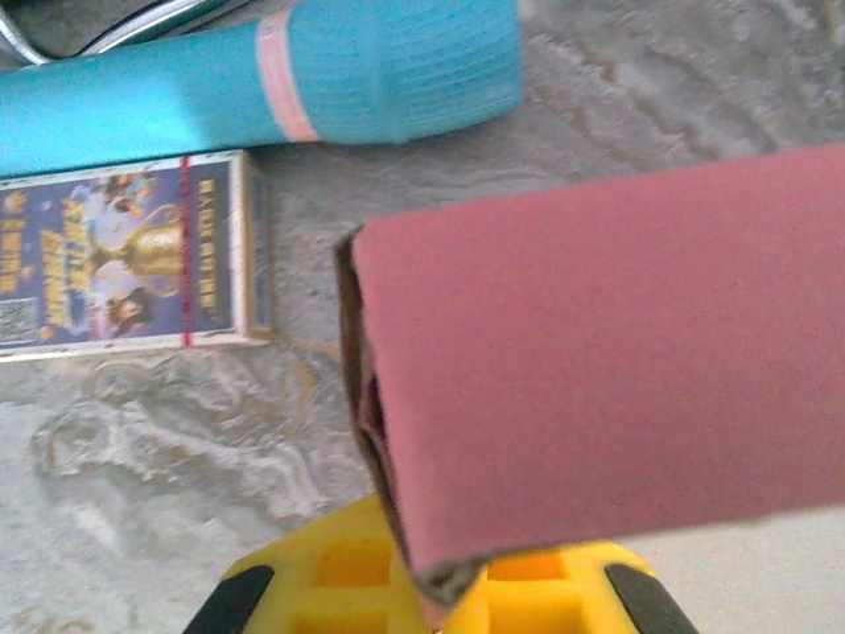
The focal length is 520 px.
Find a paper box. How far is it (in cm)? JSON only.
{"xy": [597, 359], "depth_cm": 4.1}
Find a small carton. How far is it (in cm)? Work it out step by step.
Position in the image: (141, 256)
Opposite edges: (126, 165), (139, 348)
Apparent size = √((139 − 126)² + (348 − 165)²) = 183 px
Actual size ≈ 5.9 cm
Distance = focal length × actual size / apparent size = 520 × 5.9 / 183 = 16.8 cm
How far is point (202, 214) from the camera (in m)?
0.158
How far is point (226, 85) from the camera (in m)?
0.144
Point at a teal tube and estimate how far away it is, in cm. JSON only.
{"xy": [383, 71], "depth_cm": 13.5}
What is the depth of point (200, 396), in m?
0.172
